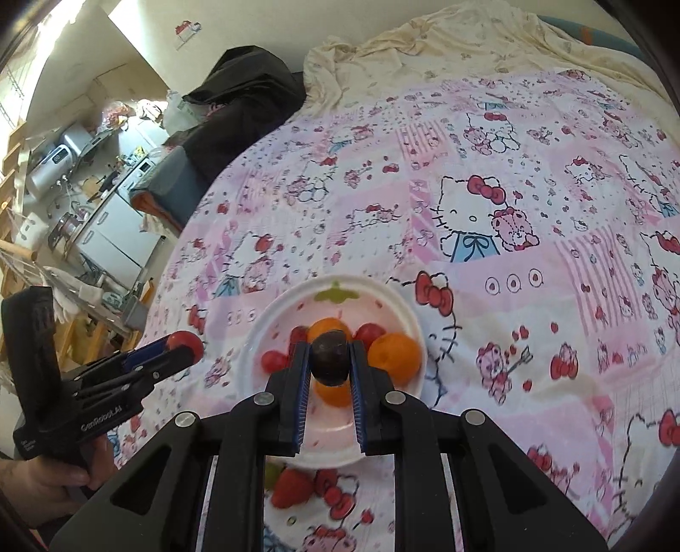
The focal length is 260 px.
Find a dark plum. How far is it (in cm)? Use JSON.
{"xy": [331, 357], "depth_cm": 10.9}
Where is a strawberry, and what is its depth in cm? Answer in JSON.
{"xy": [293, 488], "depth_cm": 17.0}
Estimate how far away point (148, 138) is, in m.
2.073
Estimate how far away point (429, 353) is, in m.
0.209
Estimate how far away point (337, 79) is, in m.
0.910
